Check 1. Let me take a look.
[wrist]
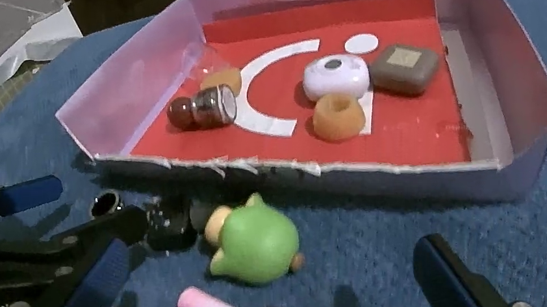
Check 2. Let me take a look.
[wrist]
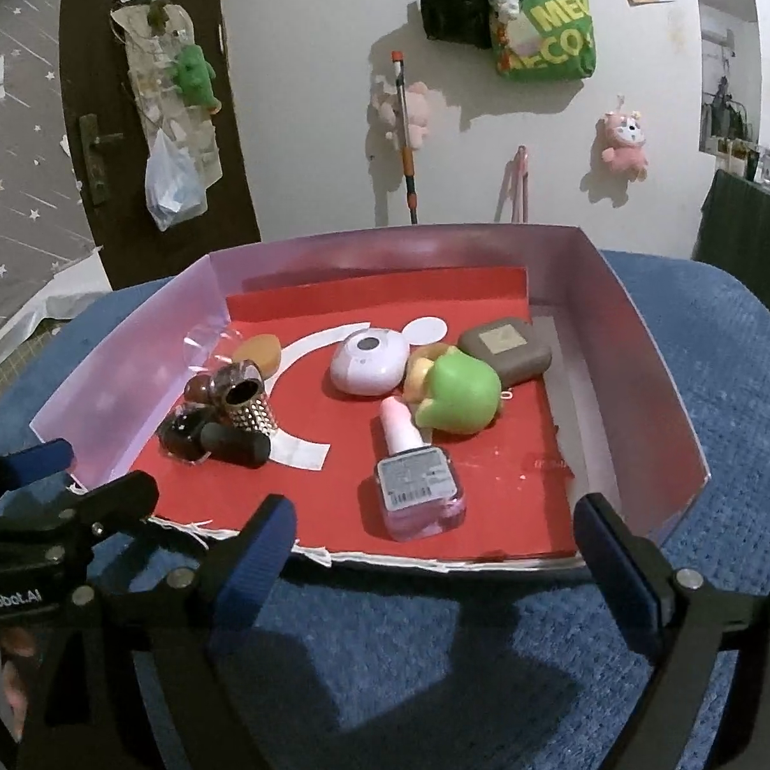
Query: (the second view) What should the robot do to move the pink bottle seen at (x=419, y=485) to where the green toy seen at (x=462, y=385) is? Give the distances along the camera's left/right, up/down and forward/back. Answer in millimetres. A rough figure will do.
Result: right: 19 mm, up: 41 mm, forward: 27 mm
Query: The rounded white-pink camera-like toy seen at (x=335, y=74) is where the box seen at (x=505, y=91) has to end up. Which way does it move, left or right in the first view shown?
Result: left
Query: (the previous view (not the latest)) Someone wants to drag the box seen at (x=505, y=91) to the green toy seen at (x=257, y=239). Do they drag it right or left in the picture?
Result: left
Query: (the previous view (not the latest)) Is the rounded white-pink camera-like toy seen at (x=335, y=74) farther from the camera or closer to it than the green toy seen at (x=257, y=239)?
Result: farther
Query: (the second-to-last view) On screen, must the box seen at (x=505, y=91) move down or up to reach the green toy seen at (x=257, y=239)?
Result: down
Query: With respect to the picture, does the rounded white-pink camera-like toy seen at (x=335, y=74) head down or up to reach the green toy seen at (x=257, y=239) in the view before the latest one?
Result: down
